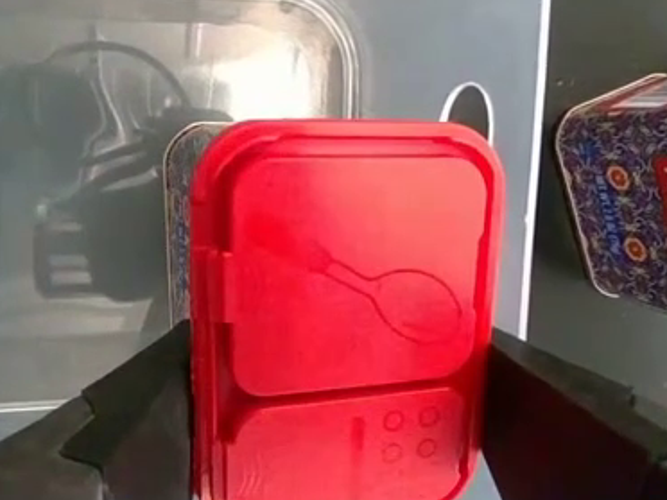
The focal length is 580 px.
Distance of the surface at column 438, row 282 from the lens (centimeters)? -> 8.9 cm, roughly.
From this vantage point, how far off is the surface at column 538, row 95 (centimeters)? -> It's 19.0 cm away.
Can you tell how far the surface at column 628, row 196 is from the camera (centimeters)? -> The depth is 17.5 cm.
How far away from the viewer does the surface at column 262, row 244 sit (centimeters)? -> Maybe 8.0 cm.
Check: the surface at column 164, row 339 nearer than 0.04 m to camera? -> nope
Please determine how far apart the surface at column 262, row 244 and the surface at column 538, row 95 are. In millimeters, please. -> Roughly 141 mm in a straight line.
